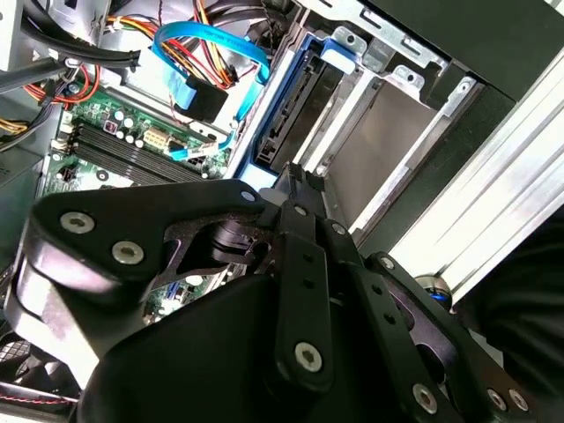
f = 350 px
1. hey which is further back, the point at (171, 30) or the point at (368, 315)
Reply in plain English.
The point at (171, 30), I'd say.
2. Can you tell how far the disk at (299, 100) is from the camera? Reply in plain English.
0.183 meters, roughly.
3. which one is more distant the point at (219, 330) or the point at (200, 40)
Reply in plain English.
The point at (200, 40) sits farther back.
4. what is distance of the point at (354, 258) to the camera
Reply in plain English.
Somewhere near 0.114 meters.
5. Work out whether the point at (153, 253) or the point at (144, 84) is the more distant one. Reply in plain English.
The point at (144, 84) is the more distant one.
